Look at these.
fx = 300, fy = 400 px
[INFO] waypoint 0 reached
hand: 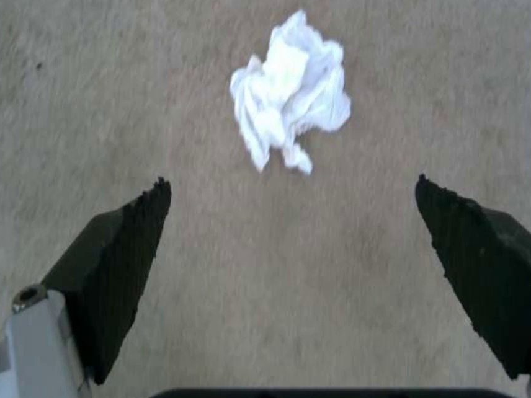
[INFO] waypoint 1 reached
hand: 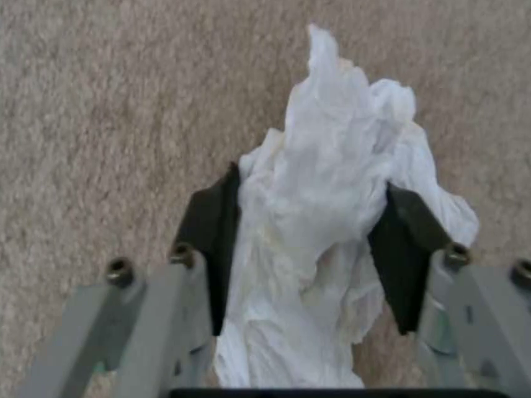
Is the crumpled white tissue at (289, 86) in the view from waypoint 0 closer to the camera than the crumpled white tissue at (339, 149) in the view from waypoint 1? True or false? false
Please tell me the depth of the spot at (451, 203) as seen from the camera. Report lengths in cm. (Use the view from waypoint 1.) 10.8 centimeters
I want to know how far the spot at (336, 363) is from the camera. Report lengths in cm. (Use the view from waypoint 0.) 26.8 centimeters
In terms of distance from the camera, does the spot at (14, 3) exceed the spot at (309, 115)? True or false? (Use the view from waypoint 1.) true
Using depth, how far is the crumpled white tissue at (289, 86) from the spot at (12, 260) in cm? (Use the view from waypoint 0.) 31.1 centimeters
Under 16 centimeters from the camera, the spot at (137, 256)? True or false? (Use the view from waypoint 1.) true
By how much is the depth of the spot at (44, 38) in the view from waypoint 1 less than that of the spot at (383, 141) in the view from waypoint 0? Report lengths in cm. 13.9 centimeters
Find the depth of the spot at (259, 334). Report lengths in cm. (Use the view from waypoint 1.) 11.0 centimeters
